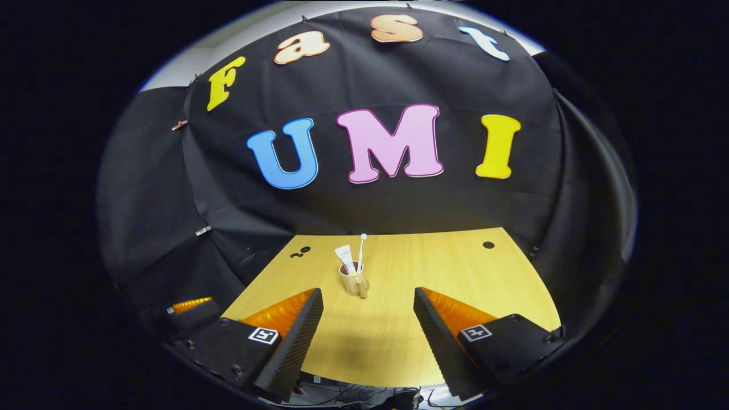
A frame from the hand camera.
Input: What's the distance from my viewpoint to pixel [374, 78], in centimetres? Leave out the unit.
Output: 46.6
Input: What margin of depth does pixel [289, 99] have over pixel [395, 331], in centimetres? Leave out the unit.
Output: 13.9
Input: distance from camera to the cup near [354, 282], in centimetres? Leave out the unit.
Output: 52.0
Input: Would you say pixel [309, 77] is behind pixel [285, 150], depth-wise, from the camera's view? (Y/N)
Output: N
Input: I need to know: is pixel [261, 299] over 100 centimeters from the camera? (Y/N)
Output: N
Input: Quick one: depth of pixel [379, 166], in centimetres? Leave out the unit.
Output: 64.9
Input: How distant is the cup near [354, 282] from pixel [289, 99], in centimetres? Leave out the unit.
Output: 76.2
